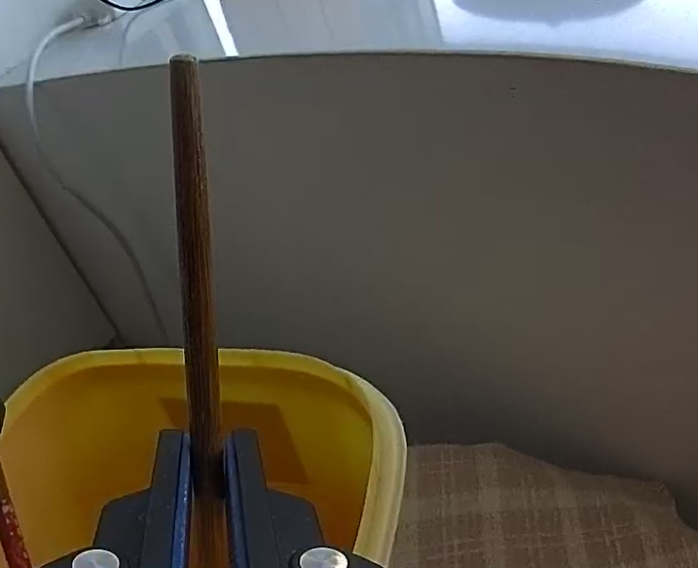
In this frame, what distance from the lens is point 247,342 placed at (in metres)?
0.438

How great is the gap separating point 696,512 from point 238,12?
0.406m

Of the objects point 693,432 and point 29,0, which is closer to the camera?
point 693,432

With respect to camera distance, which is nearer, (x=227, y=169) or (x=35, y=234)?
(x=227, y=169)

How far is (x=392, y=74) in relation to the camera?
0.234 m

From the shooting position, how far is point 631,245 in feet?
0.725

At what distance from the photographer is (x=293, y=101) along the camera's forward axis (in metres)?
0.271

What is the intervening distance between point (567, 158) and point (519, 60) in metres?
0.040

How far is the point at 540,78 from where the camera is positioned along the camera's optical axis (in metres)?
0.201

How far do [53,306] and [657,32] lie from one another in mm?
574

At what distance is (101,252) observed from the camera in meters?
0.495

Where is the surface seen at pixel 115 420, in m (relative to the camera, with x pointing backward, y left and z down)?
(-0.212, 0.088, 0.053)

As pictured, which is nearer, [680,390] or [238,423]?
[238,423]

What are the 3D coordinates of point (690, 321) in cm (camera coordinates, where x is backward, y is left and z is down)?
(-22.3, -14.6, 1.5)

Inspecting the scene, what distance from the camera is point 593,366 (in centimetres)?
26.9

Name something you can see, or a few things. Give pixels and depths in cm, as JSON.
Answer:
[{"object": "yellow tub", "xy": [355, 425], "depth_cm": 17.6}, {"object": "checked cloth", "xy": [540, 551], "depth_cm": 24.8}]

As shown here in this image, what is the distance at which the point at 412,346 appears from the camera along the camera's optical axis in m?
0.335

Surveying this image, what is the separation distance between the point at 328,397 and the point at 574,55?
0.472 feet
